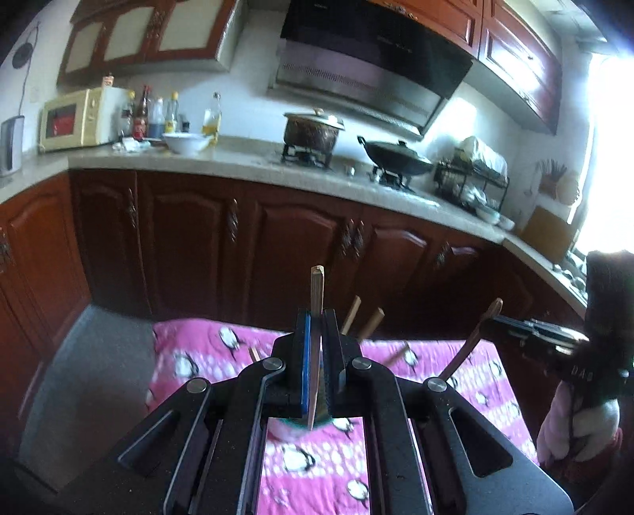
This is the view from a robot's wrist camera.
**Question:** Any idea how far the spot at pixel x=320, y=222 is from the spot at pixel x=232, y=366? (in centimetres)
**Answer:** About 55.8 centimetres, straight-line.

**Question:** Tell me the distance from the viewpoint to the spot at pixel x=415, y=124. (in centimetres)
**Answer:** Close to 111.5 centimetres.

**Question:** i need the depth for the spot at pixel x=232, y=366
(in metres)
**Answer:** Around 0.394 metres.

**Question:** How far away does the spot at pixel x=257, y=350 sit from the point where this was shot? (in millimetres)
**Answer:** The depth is 422 millimetres.

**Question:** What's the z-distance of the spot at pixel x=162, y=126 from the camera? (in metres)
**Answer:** I'd say 0.836 metres.

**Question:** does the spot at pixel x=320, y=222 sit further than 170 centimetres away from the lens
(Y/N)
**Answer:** N

